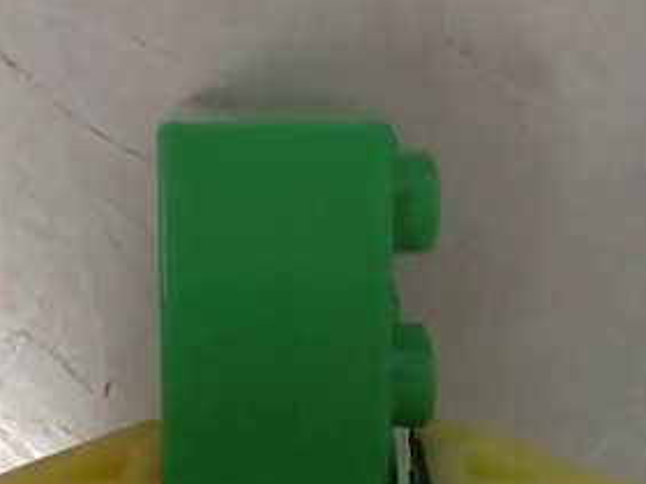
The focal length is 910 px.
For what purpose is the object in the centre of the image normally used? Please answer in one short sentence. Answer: It is normally used as a toy for building structures by joining it with similar pieces.
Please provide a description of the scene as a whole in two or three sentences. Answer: A green toy building brick lies on its side in the centre of the view, with its studs facing right. Behind it is a pale grey, worn surface, and parts of a yellow gripper are visible along the bottom edge.
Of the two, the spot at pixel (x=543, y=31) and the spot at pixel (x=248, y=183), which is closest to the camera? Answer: The spot at pixel (x=248, y=183)
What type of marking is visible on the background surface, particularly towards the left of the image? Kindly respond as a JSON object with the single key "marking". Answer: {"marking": "scratches"}
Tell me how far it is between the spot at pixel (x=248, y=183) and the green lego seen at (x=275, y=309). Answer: Approximately 0.4 in
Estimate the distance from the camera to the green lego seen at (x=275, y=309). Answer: Approximately 2.9 in
